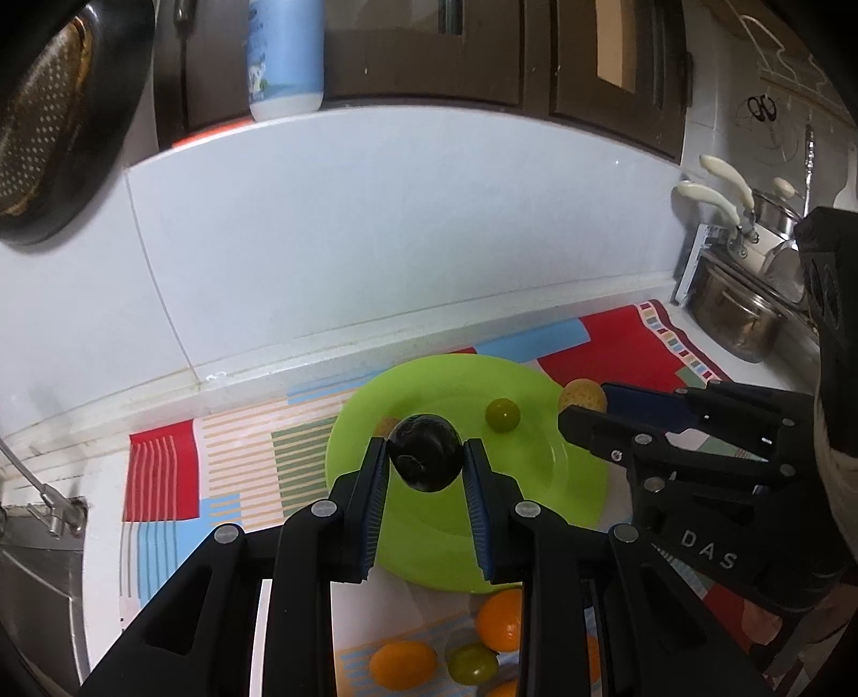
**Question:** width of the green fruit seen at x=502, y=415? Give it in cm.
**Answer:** 2.9 centimetres

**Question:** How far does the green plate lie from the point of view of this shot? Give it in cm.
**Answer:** 19.3 centimetres

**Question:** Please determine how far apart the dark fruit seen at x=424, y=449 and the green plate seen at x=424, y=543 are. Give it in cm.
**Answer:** 12.3 centimetres

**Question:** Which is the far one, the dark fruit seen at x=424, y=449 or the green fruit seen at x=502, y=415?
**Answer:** The green fruit

